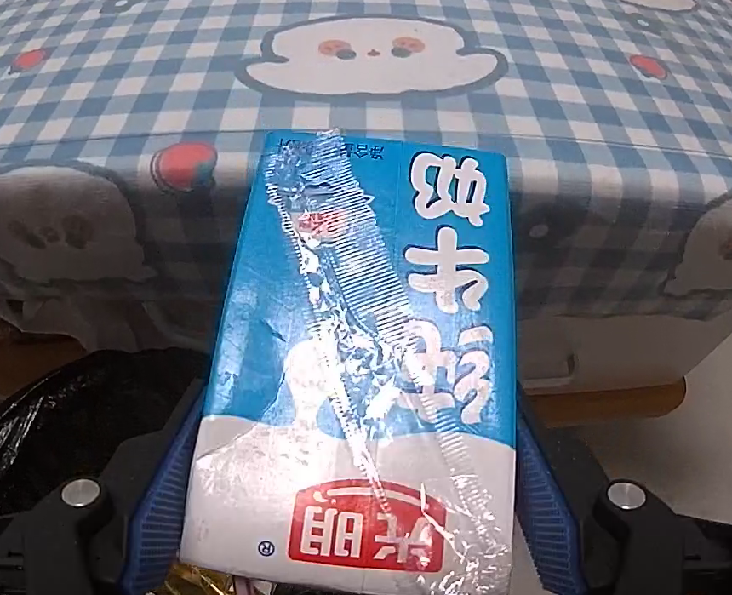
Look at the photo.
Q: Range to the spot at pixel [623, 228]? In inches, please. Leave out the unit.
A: 8.1
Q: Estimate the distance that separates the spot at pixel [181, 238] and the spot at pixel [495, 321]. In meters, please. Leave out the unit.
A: 0.150
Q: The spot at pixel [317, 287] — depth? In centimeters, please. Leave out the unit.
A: 11.4
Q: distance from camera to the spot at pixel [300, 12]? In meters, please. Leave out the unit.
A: 0.257
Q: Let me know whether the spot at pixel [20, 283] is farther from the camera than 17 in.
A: no
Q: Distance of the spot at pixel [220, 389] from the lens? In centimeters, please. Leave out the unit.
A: 10.3
